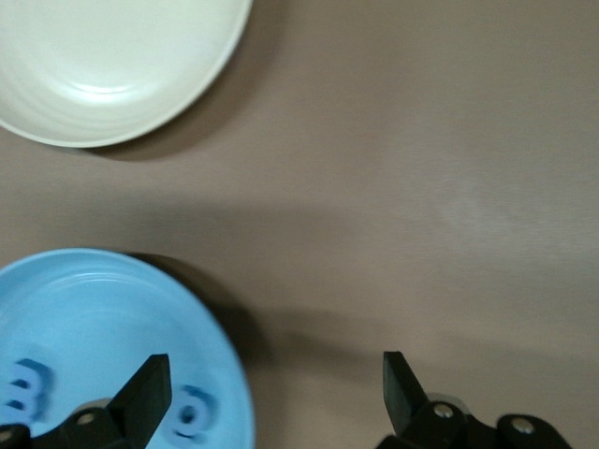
the round blue letter at pixel (190, 412) L/R - left
fingertip plane to the blue plate at pixel (94, 309) - 6 cm
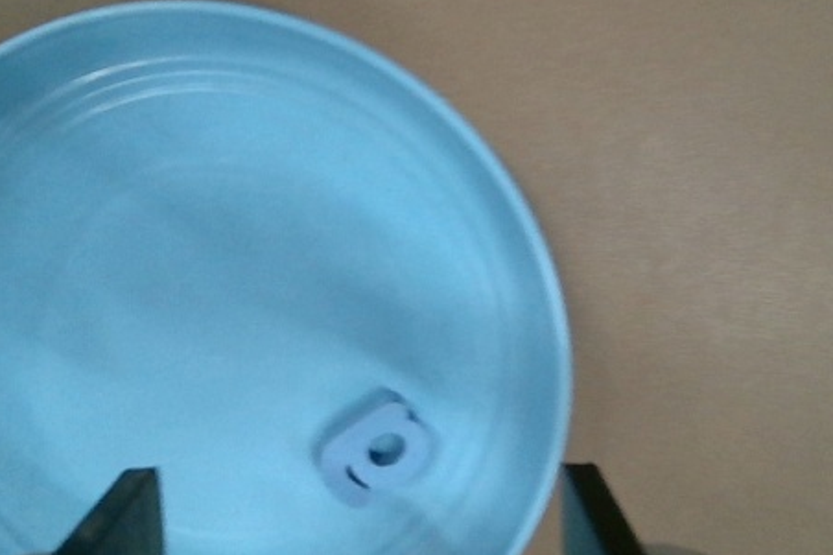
the blue plate at pixel (37, 235) L/R - left
fingertip plane to the blue plate at pixel (37, 235) - 4 cm
